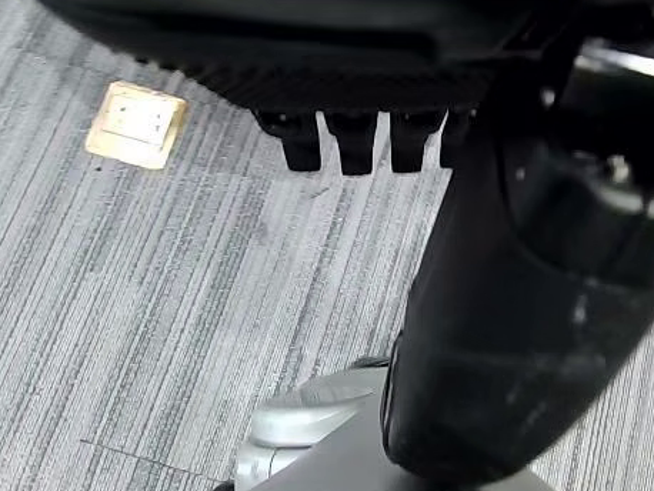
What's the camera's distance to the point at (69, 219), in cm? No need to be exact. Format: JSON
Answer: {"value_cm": 67}
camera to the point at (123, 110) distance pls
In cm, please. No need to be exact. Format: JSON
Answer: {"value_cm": 69}
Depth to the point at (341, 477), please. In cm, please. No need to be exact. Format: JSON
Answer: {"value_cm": 11}
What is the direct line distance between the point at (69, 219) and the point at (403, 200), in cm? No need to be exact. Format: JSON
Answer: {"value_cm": 48}
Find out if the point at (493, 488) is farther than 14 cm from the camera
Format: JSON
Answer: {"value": false}
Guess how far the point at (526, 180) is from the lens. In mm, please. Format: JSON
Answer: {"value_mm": 47}
